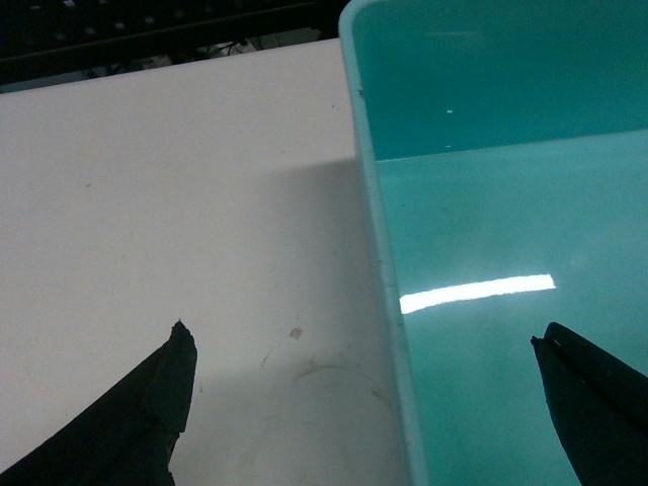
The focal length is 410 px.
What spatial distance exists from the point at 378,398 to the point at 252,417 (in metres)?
0.057

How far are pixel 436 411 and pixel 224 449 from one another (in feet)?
0.312

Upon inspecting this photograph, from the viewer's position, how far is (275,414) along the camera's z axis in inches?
7.23

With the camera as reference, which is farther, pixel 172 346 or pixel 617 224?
pixel 617 224

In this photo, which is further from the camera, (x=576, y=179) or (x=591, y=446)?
(x=576, y=179)

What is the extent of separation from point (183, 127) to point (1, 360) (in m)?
0.148

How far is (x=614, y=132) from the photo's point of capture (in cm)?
21.6

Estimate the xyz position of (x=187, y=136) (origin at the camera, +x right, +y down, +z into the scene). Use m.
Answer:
(-0.083, -0.067, 0.231)

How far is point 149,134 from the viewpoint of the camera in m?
0.232

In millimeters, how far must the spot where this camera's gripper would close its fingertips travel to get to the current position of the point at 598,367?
48

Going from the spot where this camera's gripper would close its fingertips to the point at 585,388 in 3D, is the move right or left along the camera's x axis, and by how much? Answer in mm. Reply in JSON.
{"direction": "right", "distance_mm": 44}

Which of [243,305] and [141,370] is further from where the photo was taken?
[243,305]

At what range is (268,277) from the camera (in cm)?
20.3

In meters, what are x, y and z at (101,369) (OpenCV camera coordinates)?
(-0.109, 0.054, 0.191)

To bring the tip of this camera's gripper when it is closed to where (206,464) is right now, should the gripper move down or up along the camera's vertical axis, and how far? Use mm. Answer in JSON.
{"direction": "down", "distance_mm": 70}

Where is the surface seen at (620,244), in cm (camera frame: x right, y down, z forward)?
(14.1, -0.5, 20.2)

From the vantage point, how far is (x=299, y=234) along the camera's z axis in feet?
0.690

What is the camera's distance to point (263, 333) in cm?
19.5

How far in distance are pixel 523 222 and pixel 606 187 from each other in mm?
50

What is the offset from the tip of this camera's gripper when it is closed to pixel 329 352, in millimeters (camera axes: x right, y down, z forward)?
(-11, 24, 91)

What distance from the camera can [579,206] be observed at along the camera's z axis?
8.17 inches

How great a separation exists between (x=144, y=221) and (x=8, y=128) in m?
0.109

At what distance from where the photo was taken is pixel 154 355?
0.087m

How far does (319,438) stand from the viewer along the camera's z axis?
18.0 cm

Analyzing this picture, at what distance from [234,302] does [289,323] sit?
0.029 metres
